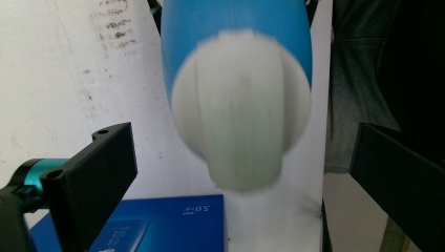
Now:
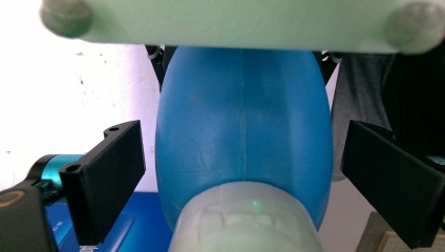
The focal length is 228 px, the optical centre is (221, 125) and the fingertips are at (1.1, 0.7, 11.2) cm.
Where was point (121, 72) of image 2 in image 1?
[125, 85]
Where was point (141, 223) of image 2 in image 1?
[155, 226]
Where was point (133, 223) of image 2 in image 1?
[148, 227]
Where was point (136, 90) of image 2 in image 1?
[141, 100]
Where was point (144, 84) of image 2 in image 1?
[147, 93]
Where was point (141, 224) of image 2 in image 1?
[155, 227]
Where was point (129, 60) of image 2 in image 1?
[132, 72]
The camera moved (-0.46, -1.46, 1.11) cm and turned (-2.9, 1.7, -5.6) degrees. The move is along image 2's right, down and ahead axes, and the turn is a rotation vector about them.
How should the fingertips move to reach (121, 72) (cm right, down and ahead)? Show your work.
In image 1: (125, 85)
Lens distortion: small
Corrected for the turn = (125, 85) rotated by (2.9, -1.7, 5.6) degrees = (121, 63)
Shift in y = 63 - 72 = -9 px, too small to triangulate
Depth: about 25.6 cm
Right of the camera = (x - centre x) * depth / focal length = (121 - 221) * 25.6 / 228 = -11.2 cm
Down from the camera = (y - centre y) * depth / focal length = (72 - 125) * 25.6 / 228 = -6.0 cm
Offset = (right, down, depth) - fingertips = (-11.2, -6.0, 25.6) - (1.1, 0.7, 11.2) = (-12.3, -6.7, 14.4) cm
Between the fingers? no
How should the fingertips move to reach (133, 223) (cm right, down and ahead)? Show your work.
In image 1: (148, 227)
Lens distortion: small
Corrected for the turn = (148, 227) rotated by (2.9, -1.7, 5.6) degrees = (133, 207)
Shift in y = 207 - 223 = -16 px
Pixels from centre = 207 - 125 = 82 px
Depth = (focal length * move down - pixels from centre * move ahead) / shift = (228 * (-1.46) - 82 * 1.11) / (-16) = (-332.88 - 91.02) / (-16) = -423.9 / (-16) = 26.5 cm
Right of the camera = (x - centre x) * depth / focal length = (133 - 221) * 26.5 / 228 = -10.2 cm
Down from the camera = (y - centre y) * depth / focal length = (223 - 125) * 26.5 / 228 = 11.4 cm
Offset = (right, down, depth) - fingertips = (-10.2, 11.4, 26.5) - (1.1, 0.7, 11.2) = (-11.3, 10.7, 15.3) cm
Between the fingers? no
